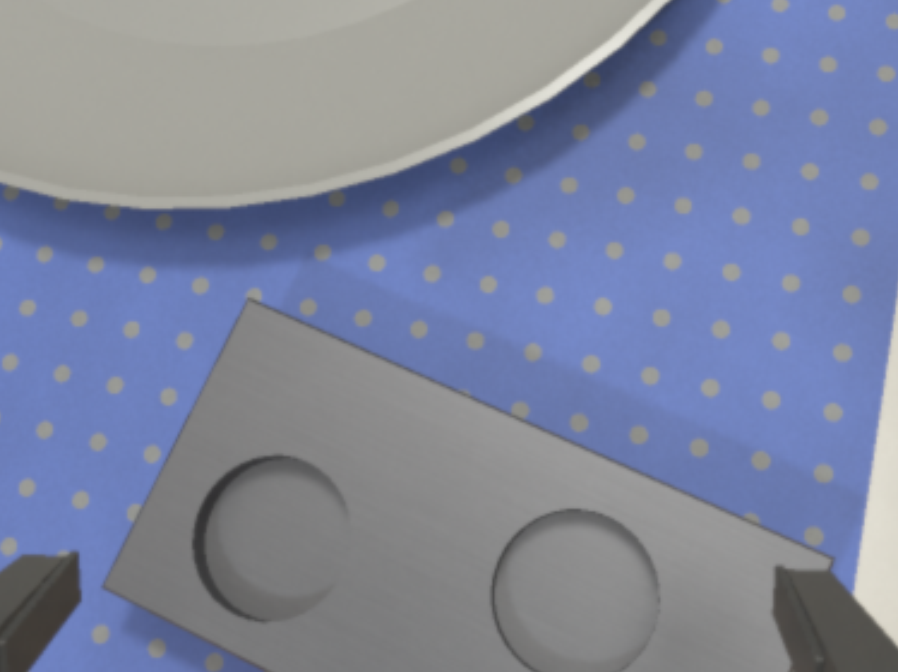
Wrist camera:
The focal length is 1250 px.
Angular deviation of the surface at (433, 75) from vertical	69°
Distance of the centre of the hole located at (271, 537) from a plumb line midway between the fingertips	3.3 centimetres
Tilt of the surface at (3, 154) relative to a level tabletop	33°
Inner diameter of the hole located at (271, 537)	2.4 centimetres
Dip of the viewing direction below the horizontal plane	76°
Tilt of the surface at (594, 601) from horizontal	0°
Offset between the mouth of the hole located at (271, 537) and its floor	0.6 centimetres
